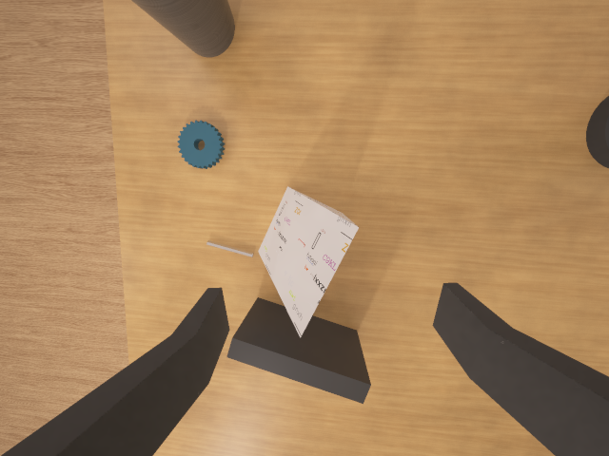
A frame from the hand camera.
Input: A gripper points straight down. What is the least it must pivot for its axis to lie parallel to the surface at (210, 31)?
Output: 7 deg
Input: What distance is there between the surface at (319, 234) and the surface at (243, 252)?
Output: 14 cm
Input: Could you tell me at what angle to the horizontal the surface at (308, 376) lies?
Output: 0 deg
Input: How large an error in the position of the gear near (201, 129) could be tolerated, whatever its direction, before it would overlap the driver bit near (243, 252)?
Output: 9 cm
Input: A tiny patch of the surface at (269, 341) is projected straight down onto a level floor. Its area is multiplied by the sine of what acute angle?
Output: 0 deg
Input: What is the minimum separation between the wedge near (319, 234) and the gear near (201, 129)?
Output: 9 cm
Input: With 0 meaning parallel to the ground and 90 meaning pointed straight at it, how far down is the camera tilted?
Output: 80 deg
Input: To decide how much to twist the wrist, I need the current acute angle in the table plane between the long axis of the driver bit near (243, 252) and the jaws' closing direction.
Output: 16 deg
